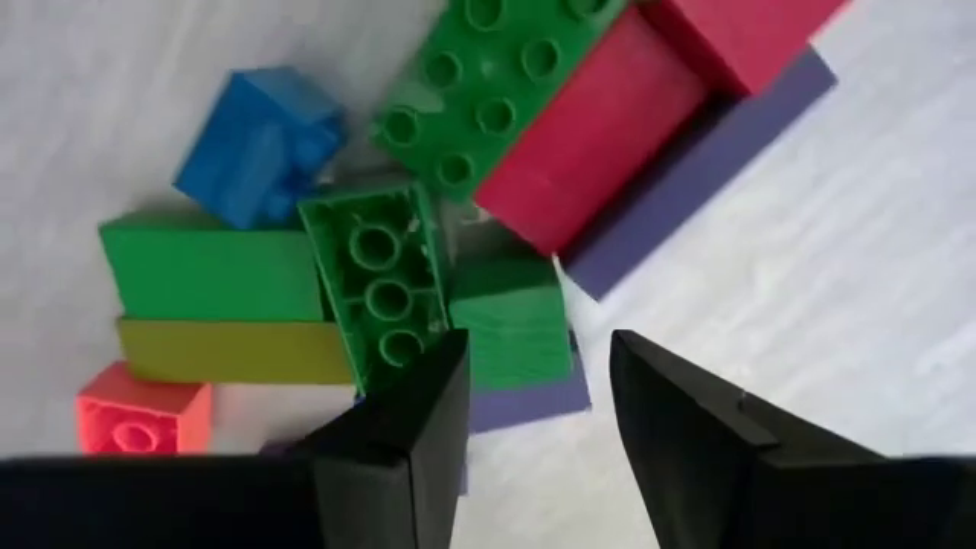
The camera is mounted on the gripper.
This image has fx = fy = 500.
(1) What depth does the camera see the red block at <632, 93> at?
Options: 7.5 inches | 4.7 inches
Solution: 4.7 inches
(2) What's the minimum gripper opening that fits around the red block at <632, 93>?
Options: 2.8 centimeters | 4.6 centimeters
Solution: 2.8 centimeters
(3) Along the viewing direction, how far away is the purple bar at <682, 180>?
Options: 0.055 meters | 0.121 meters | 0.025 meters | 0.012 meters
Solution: 0.121 meters
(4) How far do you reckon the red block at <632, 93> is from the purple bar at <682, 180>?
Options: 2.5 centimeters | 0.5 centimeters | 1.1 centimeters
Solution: 2.5 centimeters
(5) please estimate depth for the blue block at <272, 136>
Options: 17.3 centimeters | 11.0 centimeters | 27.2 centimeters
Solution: 11.0 centimeters
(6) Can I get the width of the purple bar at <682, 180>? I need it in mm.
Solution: 15 millimeters.
